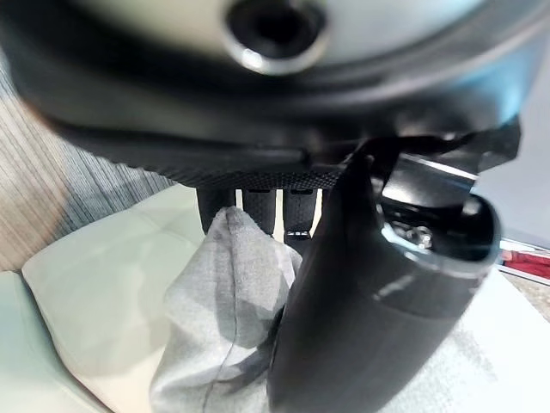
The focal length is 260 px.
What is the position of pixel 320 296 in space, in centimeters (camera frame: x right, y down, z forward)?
(0.9, 2.3, 7.5)

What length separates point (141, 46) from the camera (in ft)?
0.15

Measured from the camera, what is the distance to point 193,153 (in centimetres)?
6.3

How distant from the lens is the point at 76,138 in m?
0.06

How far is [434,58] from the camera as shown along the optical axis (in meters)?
0.05

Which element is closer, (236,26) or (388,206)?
(236,26)

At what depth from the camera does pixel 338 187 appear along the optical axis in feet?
0.25

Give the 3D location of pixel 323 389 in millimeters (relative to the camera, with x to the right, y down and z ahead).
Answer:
(11, 54, 82)

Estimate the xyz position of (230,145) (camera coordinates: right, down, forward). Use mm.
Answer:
(-14, -17, 63)

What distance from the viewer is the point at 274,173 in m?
0.08

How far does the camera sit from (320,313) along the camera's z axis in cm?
7.5

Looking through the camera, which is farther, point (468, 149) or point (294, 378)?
point (294, 378)

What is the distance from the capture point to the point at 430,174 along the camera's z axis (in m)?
0.06

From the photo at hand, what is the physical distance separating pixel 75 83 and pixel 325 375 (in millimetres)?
96

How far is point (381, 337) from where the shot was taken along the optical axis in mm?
68

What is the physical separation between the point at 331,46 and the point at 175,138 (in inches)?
1.49

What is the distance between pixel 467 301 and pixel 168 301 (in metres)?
0.08

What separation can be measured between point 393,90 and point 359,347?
0.06 meters

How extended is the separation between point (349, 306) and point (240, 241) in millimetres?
38

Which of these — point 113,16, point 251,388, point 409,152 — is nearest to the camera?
point 113,16

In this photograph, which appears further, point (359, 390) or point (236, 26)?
point (359, 390)

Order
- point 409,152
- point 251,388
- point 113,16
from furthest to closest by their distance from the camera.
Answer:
1. point 251,388
2. point 409,152
3. point 113,16

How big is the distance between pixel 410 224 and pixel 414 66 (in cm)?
3.4
